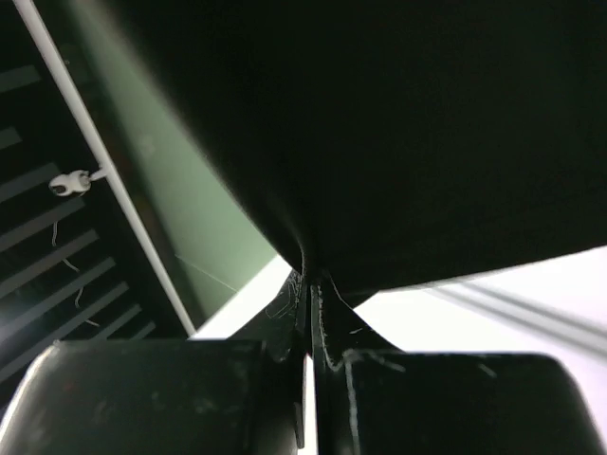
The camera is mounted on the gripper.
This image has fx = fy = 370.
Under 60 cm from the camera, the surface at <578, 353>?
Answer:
Yes
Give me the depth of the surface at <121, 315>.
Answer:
252 cm
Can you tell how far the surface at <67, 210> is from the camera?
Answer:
208 cm
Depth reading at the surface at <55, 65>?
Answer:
182 cm
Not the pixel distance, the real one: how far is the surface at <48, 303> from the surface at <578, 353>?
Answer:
254 cm
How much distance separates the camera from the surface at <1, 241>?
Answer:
188 cm
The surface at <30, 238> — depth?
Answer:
199 cm
